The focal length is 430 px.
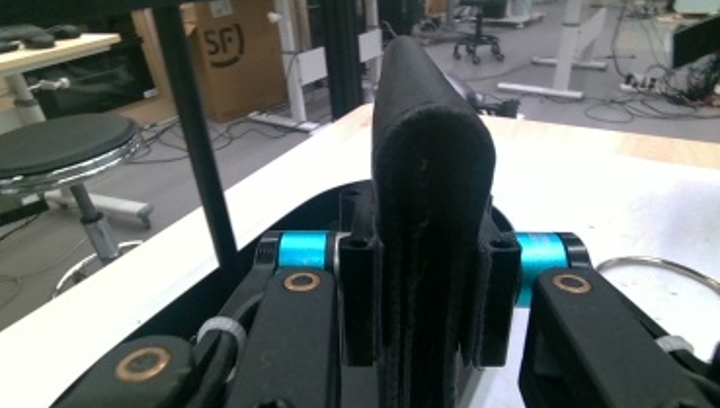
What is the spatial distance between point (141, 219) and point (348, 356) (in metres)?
1.681

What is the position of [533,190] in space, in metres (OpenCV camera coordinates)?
(0.149, -0.012, 0.359)

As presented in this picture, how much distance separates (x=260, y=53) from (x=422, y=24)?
2071mm

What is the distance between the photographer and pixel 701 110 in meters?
2.228

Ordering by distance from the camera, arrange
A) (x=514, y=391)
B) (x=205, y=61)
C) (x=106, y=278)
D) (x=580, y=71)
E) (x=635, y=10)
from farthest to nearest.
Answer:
(x=635, y=10) > (x=580, y=71) > (x=205, y=61) > (x=106, y=278) > (x=514, y=391)

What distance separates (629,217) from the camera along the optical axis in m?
0.314

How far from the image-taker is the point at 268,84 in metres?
2.467

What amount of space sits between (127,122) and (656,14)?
4357mm

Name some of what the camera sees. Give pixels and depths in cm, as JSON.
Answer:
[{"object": "wallet", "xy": [434, 157], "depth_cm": 7.2}]

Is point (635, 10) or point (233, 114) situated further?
point (635, 10)

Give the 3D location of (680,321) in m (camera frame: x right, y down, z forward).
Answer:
(0.179, 0.065, 0.227)

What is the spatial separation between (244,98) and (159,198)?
894 mm

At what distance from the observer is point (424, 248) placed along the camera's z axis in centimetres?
7.6

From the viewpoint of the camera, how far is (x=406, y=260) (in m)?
0.077

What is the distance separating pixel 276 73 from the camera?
246.4 cm

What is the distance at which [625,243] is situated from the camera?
28.8cm

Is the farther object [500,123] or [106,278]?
[500,123]

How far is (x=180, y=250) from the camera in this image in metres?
0.347
